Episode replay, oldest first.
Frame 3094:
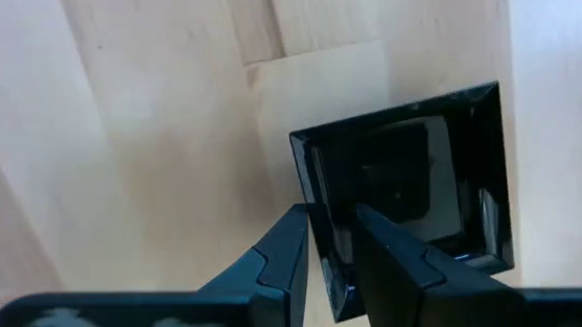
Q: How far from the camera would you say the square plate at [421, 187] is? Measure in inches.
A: 4
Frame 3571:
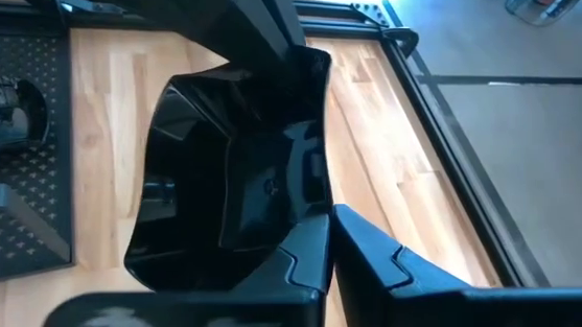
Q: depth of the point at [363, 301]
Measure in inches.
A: 3
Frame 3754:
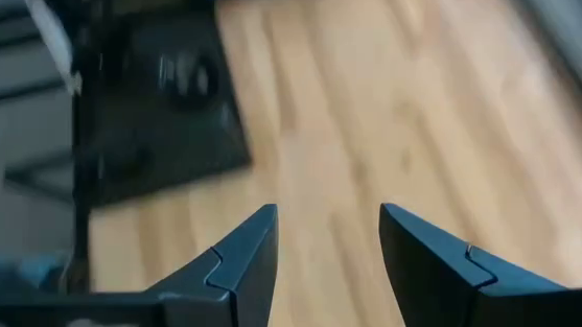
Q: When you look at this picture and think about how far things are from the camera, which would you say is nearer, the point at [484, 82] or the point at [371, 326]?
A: point at [371, 326]
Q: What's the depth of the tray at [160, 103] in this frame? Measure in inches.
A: 21
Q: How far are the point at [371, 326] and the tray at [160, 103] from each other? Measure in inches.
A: 17
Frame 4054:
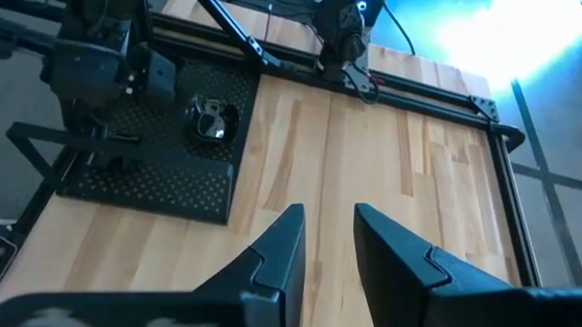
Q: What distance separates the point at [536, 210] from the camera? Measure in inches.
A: 69
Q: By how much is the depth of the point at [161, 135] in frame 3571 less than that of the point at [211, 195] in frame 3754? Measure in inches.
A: 13
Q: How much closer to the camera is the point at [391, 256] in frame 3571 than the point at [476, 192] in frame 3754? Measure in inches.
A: 15
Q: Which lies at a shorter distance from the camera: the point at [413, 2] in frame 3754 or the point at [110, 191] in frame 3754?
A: point at [110, 191] in frame 3754
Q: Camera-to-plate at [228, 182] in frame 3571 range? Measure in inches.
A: 6
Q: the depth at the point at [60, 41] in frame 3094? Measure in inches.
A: 4
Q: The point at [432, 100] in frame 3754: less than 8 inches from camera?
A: Nope
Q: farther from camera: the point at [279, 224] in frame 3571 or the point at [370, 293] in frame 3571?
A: point at [279, 224] in frame 3571
